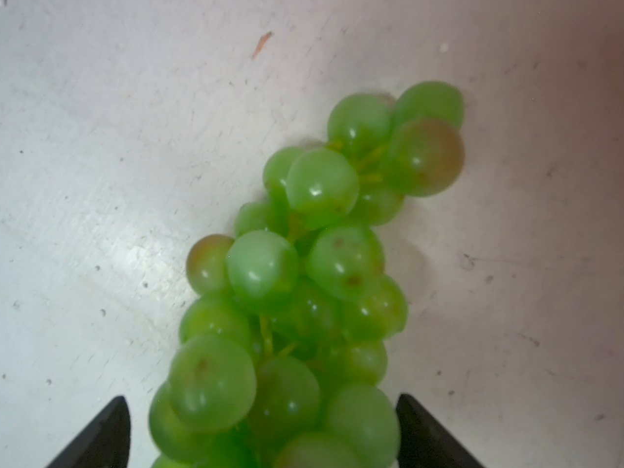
the point at (397, 252) distance to camera (meters) ... 0.114
measured depth of the point at (155, 365) (meters) ... 0.117
camera depth of the point at (479, 434) (meters) ... 0.123
measured depth of the point at (614, 457) (meters) ... 0.125
the point at (592, 366) vs the point at (340, 172) nearer camera ... point at (340, 172)
the point at (600, 29) range from camera (meters) ... 0.108
the point at (600, 29) → the point at (614, 457) length (meters) ... 0.125
